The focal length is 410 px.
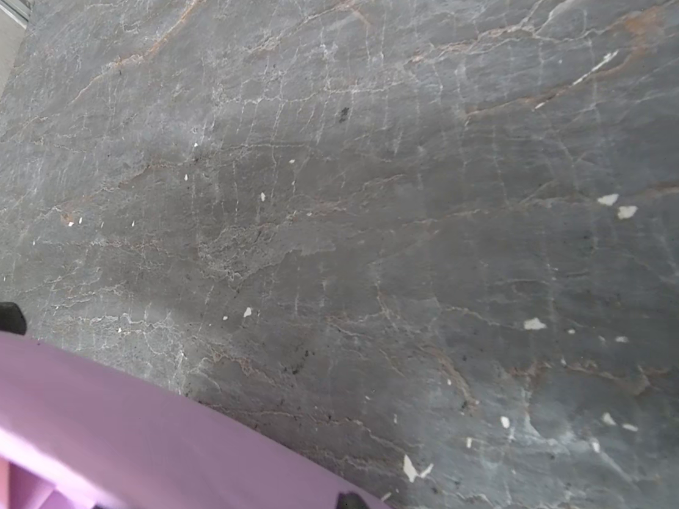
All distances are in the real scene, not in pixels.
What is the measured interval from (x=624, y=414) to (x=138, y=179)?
0.31 m

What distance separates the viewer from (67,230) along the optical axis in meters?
0.33

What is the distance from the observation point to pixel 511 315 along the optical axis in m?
0.19

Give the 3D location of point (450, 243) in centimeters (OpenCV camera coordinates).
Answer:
(4.7, -0.4, 21.1)

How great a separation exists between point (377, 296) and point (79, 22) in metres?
0.46

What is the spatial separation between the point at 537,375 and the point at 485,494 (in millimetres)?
49

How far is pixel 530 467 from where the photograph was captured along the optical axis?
0.579ft

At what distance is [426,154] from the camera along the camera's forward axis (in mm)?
227

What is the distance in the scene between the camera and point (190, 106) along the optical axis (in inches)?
12.04

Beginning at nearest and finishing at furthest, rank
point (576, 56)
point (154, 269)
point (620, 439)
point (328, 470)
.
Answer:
point (620, 439) < point (328, 470) < point (576, 56) < point (154, 269)

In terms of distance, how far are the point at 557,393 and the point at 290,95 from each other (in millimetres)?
206

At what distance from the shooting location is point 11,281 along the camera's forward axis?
0.34m

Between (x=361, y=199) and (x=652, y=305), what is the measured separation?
0.12 m

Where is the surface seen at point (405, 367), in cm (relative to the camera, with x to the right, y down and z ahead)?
(2.7, 4.9, 20.1)

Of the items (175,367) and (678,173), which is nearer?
(678,173)

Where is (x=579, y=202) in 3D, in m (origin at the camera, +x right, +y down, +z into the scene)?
(0.092, -0.019, 0.199)

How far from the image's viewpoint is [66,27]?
42.7cm

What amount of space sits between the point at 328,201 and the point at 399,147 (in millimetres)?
44

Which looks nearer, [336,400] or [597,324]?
[597,324]

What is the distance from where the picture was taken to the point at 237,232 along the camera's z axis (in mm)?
256

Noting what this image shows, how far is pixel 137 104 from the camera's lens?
333 mm

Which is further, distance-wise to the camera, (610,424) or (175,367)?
(175,367)

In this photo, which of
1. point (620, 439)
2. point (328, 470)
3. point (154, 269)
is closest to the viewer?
point (620, 439)
